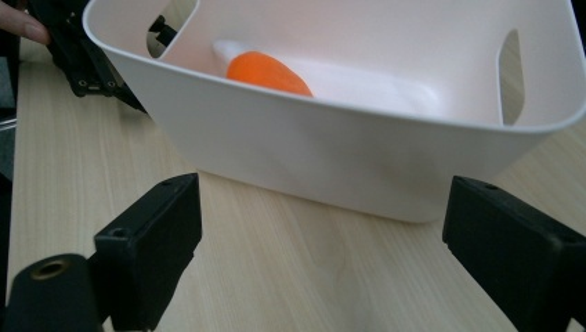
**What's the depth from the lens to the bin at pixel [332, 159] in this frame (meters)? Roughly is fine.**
0.18 meters

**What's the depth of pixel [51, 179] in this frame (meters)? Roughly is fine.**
0.28 meters

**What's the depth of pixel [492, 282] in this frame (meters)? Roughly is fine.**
0.08 meters

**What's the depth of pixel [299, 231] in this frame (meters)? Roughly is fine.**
0.25 meters

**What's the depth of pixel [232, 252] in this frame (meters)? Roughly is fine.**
0.25 meters

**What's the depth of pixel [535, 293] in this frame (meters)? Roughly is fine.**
0.07 meters

